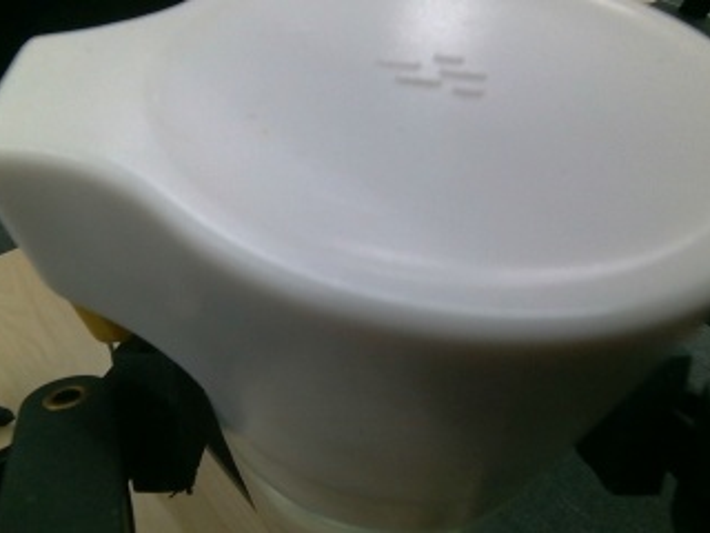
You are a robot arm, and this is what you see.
Depth order question: does the point at (143,511) come after the point at (16,318) going away from the camera? Reply YES or NO. Answer: NO
Depth order question: does the point at (158,509) come after the point at (143,394) going away from the camera? Reply YES or NO. Answer: YES
How far off is the point at (12,367) from whoever took this picture? Reply in plain English. Answer: 48.3 cm.
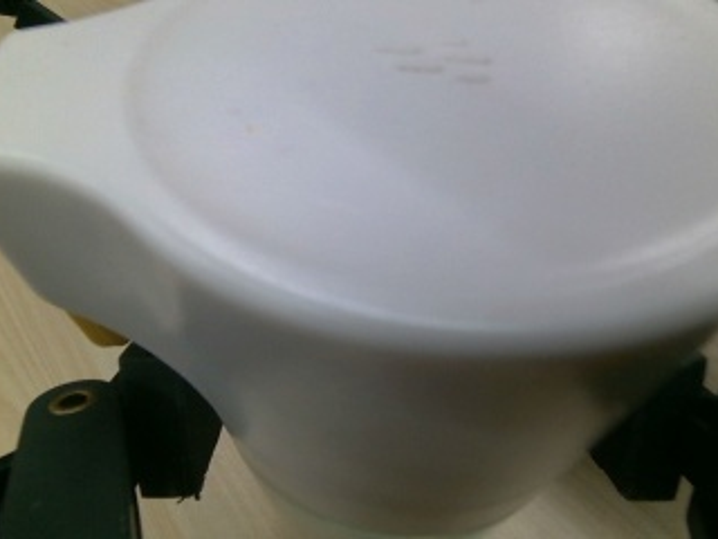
Depth order question: does the point at (559,506) come after the point at (7,331) going away from the camera? Reply YES or NO. Answer: NO
Depth order question: does the point at (176,463) come after the point at (32,376) going away from the camera? Reply YES or NO. Answer: NO
How far off is the point at (102,412) from whoever took this picture? Reply in plain English. Answer: 6.5 cm.
